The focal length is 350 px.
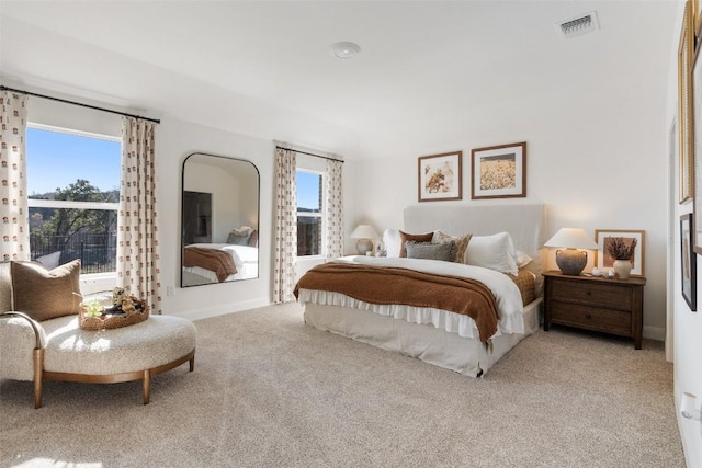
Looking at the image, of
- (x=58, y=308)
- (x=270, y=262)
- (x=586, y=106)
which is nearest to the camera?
(x=58, y=308)

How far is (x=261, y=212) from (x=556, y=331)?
3.80 metres

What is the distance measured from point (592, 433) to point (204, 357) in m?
2.72

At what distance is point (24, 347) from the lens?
209cm

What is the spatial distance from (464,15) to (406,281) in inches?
81.9

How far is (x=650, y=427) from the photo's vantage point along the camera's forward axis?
76.9 inches

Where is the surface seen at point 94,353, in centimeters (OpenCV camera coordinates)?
(-152, 71, 211)

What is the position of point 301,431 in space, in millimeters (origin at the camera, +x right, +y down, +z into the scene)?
(-270, 1069, 1918)

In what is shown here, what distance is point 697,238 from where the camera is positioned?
4.30 feet

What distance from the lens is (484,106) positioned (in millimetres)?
4406

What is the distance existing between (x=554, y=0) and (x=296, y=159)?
3.67 m

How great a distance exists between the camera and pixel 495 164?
4.61m

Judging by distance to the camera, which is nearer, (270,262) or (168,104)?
(168,104)

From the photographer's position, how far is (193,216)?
165 inches

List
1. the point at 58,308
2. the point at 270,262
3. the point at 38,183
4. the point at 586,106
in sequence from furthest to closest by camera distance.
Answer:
the point at 270,262 → the point at 586,106 → the point at 38,183 → the point at 58,308

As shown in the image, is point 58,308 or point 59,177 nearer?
point 58,308

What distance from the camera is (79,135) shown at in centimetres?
344

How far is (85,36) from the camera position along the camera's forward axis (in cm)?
279

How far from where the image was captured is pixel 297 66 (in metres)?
3.33

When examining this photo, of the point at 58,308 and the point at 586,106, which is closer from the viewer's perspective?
the point at 58,308

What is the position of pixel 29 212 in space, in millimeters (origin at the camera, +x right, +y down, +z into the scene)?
(-2882, -196, 3170)

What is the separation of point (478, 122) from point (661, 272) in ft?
8.48

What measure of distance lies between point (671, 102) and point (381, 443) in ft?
10.6
